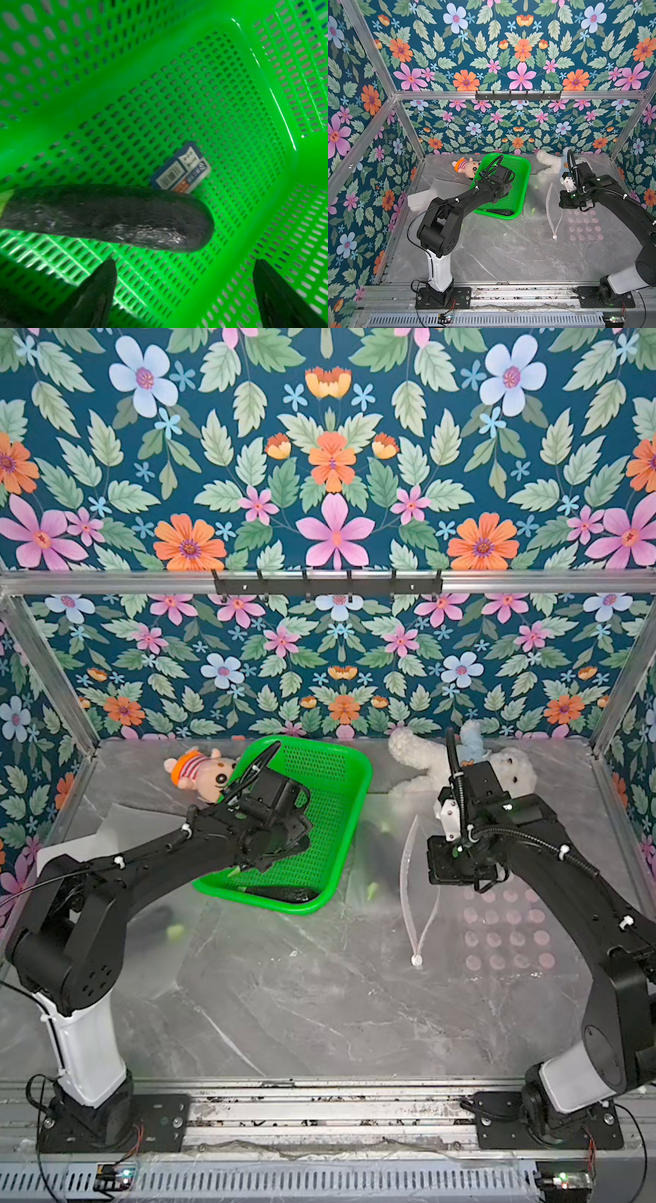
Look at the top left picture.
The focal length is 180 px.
**Tell me the along-axis distance from the gripper's tips to the eggplant near <105, 216>. [cm] A rough figure will do. Reply in plain English.**
The forward distance from the fingertips along the gripper's axis to the eggplant near <105, 216> is 3 cm.

**wrist cam says up or down from the gripper axis for the eggplant near <105, 216>? Reply in plain English.**
In my own camera frame, to point at the eggplant near <105, 216> I have to go up.

**How far must I translate sideways so my jaws align with the eggplant near <105, 216>? [cm] A rough figure will do. Reply in plain English.**
Centering the tool tip on the eggplant near <105, 216> calls for a sideways translation of 5 cm left.

